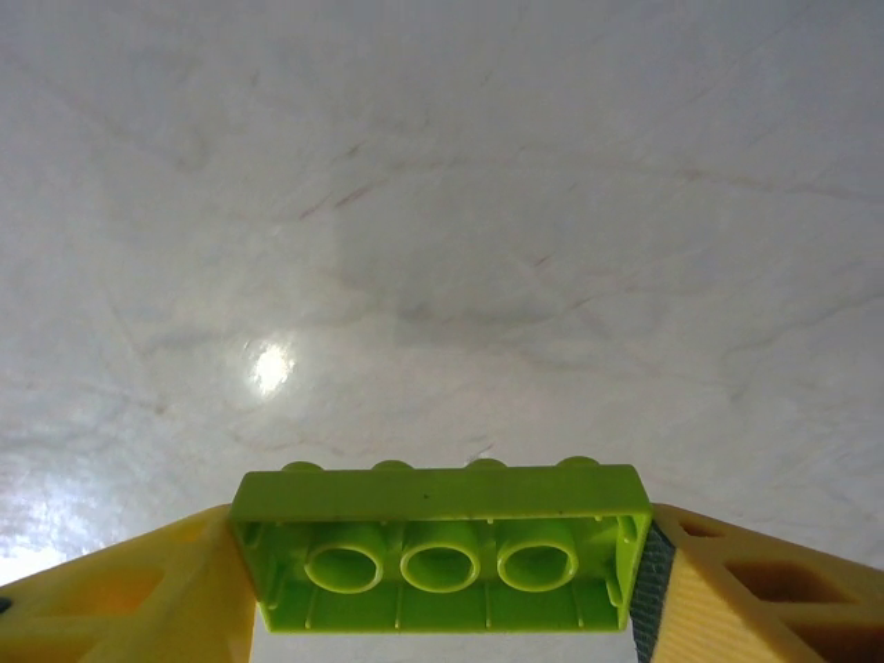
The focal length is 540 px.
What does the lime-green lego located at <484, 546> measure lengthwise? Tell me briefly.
At its longest, the lime-green lego located at <484, 546> measures roughly 6.1 centimetres.
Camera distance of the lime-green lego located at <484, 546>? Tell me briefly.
The lime-green lego located at <484, 546> is at a depth of 8.9 centimetres.
